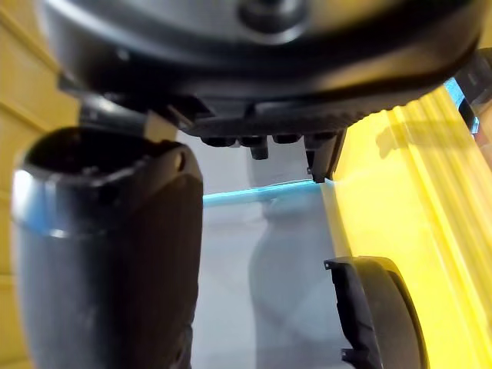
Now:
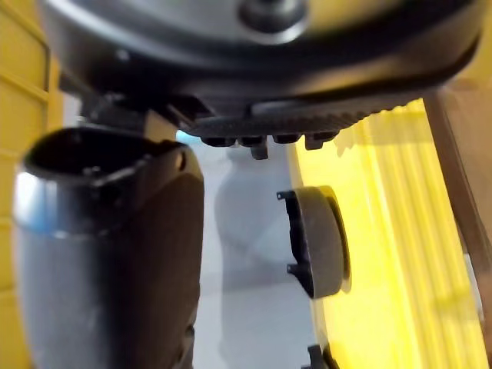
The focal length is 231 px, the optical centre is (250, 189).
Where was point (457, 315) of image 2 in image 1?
out of view
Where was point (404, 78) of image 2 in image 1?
on the gripper
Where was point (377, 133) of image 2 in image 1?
[453, 214]
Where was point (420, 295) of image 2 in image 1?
out of view
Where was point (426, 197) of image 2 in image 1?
out of view
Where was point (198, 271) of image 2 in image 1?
on the gripper
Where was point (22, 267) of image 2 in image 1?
on the gripper
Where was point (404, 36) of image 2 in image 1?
on the gripper
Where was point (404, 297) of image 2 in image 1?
out of view
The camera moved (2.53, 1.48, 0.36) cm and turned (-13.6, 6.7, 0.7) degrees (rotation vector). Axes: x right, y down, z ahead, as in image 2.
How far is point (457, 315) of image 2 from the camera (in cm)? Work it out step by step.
Match in image 1: out of view, so can't triangulate
Depth by eye ≈ 12.5 cm
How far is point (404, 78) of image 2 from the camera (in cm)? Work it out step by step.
Match in image 1: it moves with the camera, so can't triangulate
Depth by eye ≈ 5.2 cm
